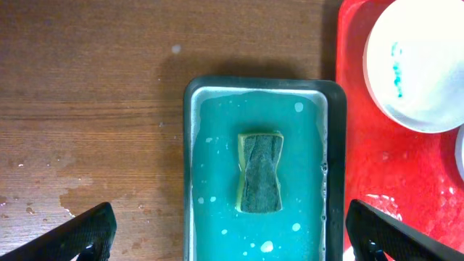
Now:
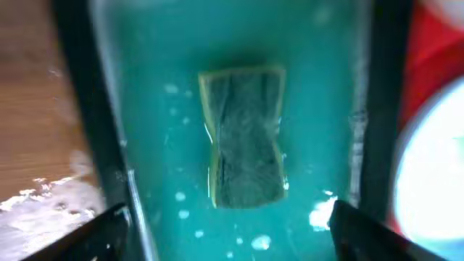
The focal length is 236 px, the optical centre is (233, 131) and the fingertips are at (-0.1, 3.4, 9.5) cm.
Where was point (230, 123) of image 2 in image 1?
[254, 161]
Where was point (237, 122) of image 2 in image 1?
[258, 160]
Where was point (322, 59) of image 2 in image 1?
[305, 132]
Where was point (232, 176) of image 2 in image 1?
[251, 192]
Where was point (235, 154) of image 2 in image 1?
[255, 178]
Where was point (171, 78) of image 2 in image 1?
[222, 135]
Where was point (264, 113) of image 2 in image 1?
[272, 157]
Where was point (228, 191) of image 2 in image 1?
[248, 201]
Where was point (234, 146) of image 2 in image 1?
[255, 174]
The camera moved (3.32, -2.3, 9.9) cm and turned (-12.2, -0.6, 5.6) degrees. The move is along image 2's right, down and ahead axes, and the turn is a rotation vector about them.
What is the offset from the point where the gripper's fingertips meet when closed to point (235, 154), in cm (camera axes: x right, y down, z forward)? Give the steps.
In image 1: (255, 178)
Lens distortion: small
Without the rotation = (255, 178) rotated by (12.2, 0.6, -5.6) degrees = (259, 125)
Shift in y = 125 - 154 = -29 px
Pixels from centre = 125 - 131 = -6 px
Depth = (focal length * move down - pixels from centre * move ahead) / shift = (236 * (-2.3) - (-6) * 9.9) / (-29) = (-542.8 - (-59.4)) / (-29) = -483.4 / (-29) = 16.7 cm
Right of the camera = (x - centre x) * depth / focal length = (235 - 233) * 16.7 / 236 = 0.1 cm
Down from the camera = (y - centre y) * depth / focal length = (154 - 131) * 16.7 / 236 = 1.6 cm
Offset = (right, down, depth) - fingertips = (0.1, 1.6, 16.7) - (-0.1, 3.4, 9.5) = (0.2, -1.8, 7.2) cm
If I closed now, would that point be between the fingertips? no
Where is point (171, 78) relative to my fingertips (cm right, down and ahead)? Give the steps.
In image 1: (222, 135)
Lens distortion: small
Without the rotation = (222, 135) rotated by (12.2, 0.6, -5.6) degrees = (222, 85)
Shift in x = 222 - 171 = 51 px
Pixels from centre = 222 - 233 = -11 px
Depth = (focal length * move right - pixels from centre * move ahead) / shift = (236 * 3.32 - (-11) * 9.9) / 51 = (783.52 - (-108.9)) / 51 = 892.42 / 51 = 17.5 cm
Right of the camera = (x - centre x) * depth / focal length = (171 - 233) * 17.5 / 236 = -4.6 cm
Down from the camera = (y - centre y) * depth / focal length = (78 - 131) * 17.5 / 236 = -3.9 cm
Offset = (right, down, depth) - fingertips = (-4.6, -3.9, 17.5) - (-0.1, 3.4, 9.5) = (-4.5, -7.3, 8.0) cm
If I closed now, would that point be between the fingertips? no
